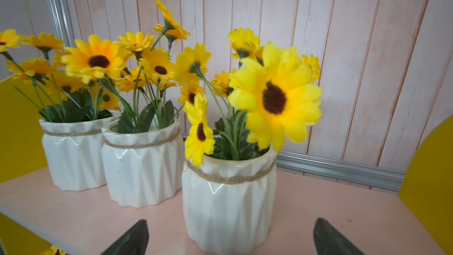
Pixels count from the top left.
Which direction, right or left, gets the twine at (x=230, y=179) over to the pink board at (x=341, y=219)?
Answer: Right
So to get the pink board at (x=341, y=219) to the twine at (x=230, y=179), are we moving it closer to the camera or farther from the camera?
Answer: Closer
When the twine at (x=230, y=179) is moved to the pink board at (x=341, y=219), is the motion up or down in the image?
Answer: Down
